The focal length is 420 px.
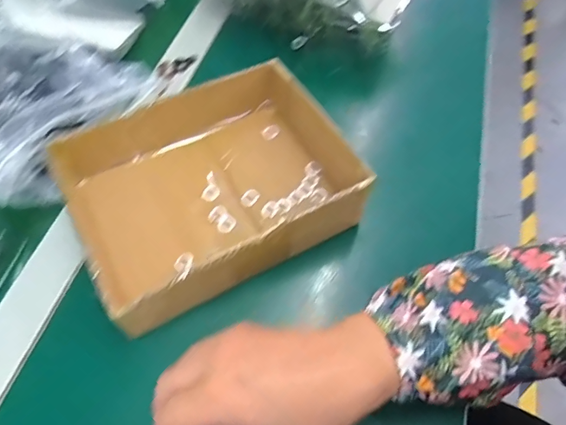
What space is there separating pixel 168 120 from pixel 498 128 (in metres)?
1.28

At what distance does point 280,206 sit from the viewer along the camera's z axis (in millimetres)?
358

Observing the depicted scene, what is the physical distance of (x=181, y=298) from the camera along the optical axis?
0.28 m

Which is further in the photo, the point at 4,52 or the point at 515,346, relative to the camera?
the point at 4,52

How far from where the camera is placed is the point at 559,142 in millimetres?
1484

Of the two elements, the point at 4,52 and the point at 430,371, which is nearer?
the point at 430,371

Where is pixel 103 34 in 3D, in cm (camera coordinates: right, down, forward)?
(-20.6, -20.4, 48.1)

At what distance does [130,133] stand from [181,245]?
103 millimetres

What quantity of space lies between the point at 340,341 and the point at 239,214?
0.15 m

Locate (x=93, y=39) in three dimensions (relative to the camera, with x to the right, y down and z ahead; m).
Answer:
(-0.215, -0.197, 0.478)

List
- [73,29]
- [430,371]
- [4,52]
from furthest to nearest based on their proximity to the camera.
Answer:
[73,29] > [4,52] > [430,371]

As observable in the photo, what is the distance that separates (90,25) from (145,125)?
0.732 feet

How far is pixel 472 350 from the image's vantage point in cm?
24.3

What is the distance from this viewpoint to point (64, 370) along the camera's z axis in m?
0.31

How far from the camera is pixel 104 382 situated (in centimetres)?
31.8

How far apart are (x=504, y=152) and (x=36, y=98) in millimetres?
1310

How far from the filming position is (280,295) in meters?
0.37

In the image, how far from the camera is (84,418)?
306mm

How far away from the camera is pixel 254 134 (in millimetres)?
395

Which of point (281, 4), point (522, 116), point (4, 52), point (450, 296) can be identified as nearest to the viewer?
point (450, 296)

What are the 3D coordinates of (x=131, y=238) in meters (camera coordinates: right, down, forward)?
(-0.123, 0.021, 0.342)

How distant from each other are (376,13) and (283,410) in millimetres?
377
